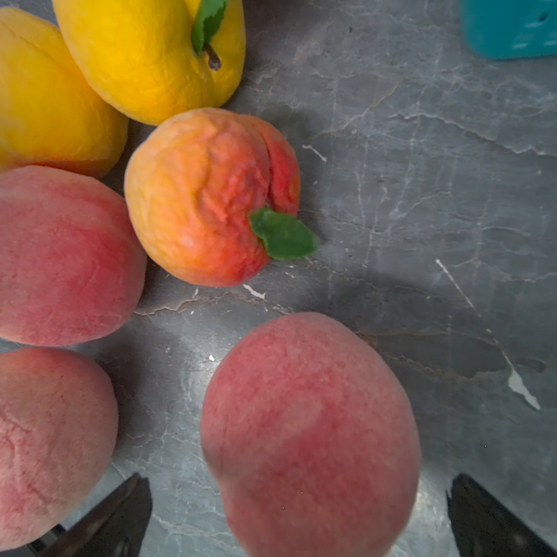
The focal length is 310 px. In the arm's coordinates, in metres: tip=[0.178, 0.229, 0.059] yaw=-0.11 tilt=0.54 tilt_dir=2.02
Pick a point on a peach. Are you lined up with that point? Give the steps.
Peach: pixel (311, 447)
Spot straight below the gripper: (302, 454)
Offset right in the picture ≈ 0.006 m
Offset up in the picture ≈ 0.010 m
Picture right, in the arm's axes = (cos(yaw), sin(yaw)) = (cos(-0.11), sin(-0.11)) = (0.994, -0.110)
Picture up, in the arm's axes = (-sin(yaw), cos(yaw)) = (0.110, 0.994)
Move = offset right × picture right + offset up × picture up = 0.006 × (0.994, -0.110) + 0.010 × (0.110, 0.994) = (0.007, 0.009) m
Goal = tip + move = (0.178, 0.229) + (0.007, 0.009) = (0.185, 0.238) m
Length of the move = √(0.007² + 0.009²) = 0.011 m
Lined up (within 0.02 m)? 0.011 < 0.02, so yes
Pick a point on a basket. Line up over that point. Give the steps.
Basket: pixel (509, 28)
Spot straight below the gripper: (302, 454)
Offset right in the picture ≈ 0.065 m
Offset up in the picture ≈ 0.135 m
Picture right, in the arm's axes = (cos(yaw), sin(yaw)) = (cos(-0.11), sin(-0.11)) = (0.994, -0.110)
Picture up, in the arm's axes = (-sin(yaw), cos(yaw)) = (0.110, 0.994)
Move = offset right × picture right + offset up × picture up = 0.065 × (0.994, -0.110) + 0.135 × (0.110, 0.994) = (0.079, 0.127) m
Goal = tip + move = (0.178, 0.229) + (0.079, 0.127) = (0.257, 0.356) m
Length of the move = √(0.079² + 0.127²) = 0.150 m
Lined up to begin with (within 0.02 m)? 0.150 ≥ 0.02, so no
